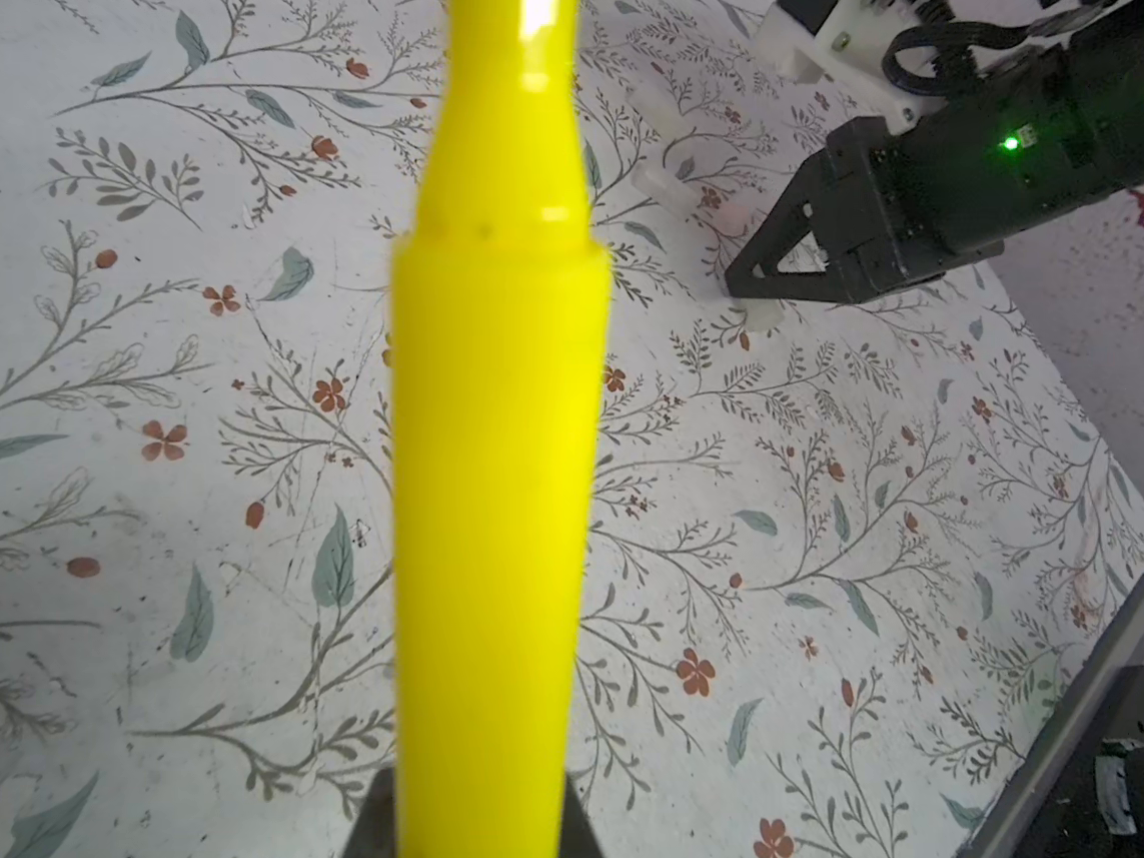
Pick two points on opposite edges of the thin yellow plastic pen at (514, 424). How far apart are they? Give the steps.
Real span ≈ 1.6 cm
Edges: (392, 423), (598, 426)
Apparent span = √((598 − 392)² + (426 − 423)²) = 206 px
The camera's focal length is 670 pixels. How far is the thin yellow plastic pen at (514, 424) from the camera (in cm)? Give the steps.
Distance = focal length × real span / apparent span = 670 × 1.6 / 206 = 5.2 cm
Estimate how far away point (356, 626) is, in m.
0.221
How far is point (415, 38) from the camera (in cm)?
34.4
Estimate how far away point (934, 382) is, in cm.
44.2
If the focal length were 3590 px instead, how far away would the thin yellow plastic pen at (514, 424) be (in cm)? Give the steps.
Distance = focal length × real span / apparent span = 3590 × 1.6 / 206 = 27.9 cm
